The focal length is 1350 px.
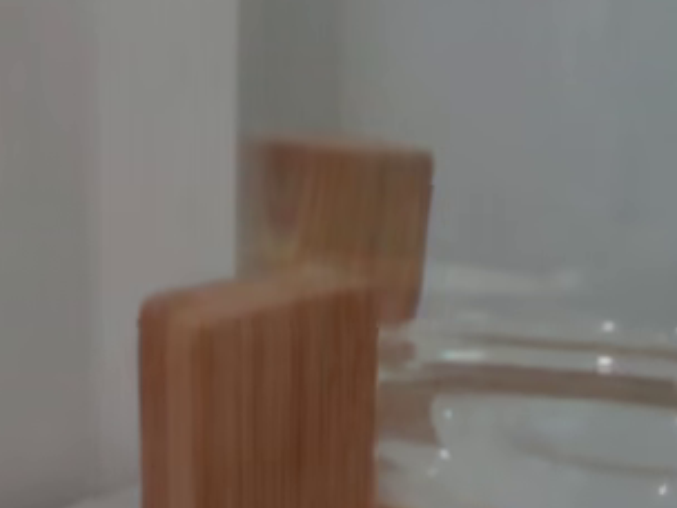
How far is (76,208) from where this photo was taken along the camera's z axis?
0.425 metres

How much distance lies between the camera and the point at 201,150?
46.6 cm

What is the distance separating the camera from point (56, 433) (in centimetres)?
44.1

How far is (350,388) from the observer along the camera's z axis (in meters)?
0.209

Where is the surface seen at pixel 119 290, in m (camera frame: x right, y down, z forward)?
(-0.073, 0.012, 0.448)

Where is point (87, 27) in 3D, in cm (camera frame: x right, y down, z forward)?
(-7.6, -6.9, 41.1)

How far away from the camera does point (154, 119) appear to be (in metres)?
0.444

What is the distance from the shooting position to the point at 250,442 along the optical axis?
19.5 cm

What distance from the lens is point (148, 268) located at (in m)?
0.456

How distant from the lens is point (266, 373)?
7.68 inches

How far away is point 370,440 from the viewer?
0.705 ft
